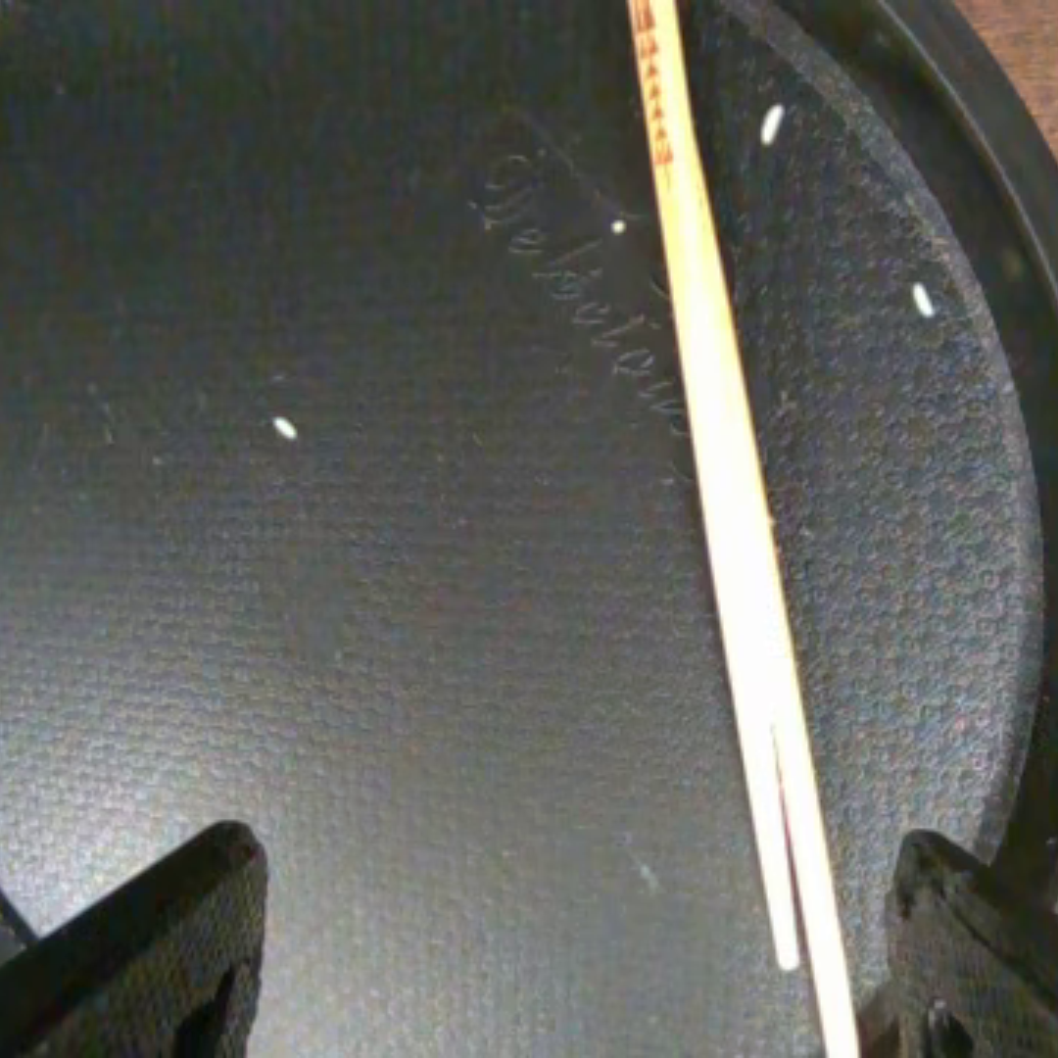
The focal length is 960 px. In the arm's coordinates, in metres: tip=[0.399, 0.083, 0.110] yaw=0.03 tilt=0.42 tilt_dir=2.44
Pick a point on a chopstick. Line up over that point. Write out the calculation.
Chopstick: at (739, 527)
Going straight down, the gripper lands at: (739, 621)
Error right in the image ≈ -0.001 m
Error up in the image ≈ 0.019 m
Image right, in the arm's axes = (cos(yaw), sin(yaw)) = (cos(0.03), sin(0.03)) = (1.000, 0.030)
Image up, in the arm's axes = (-sin(yaw), cos(yaw)) = (-0.030, 1.000)
Move = error right * image right + error up * image up = -0.001 * (1.000, 0.030) + 0.019 * (-0.030, 1.000) = (-0.002, 0.019) m
Goal = tip + move = (0.399, 0.083) + (-0.002, 0.019) = (0.397, 0.102) m
Distance to move = sqrt((-0.002)^2 + 0.019^2) = 0.019 m
Lined up before moving (within 0.02 m)? 0.019 < 0.02, so yes
